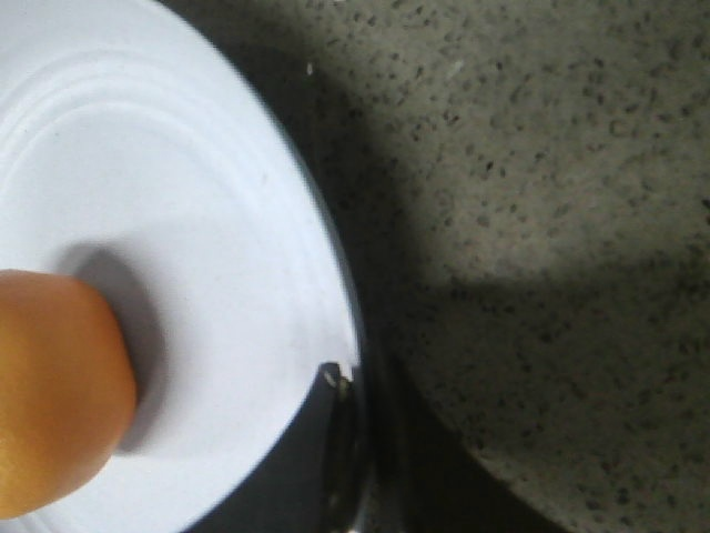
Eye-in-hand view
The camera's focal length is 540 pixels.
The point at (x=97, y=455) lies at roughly 158mm from the camera.
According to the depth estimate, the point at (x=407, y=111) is 139mm from the camera.
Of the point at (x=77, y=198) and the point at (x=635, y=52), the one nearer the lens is the point at (x=635, y=52).
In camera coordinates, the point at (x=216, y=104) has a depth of 149mm.
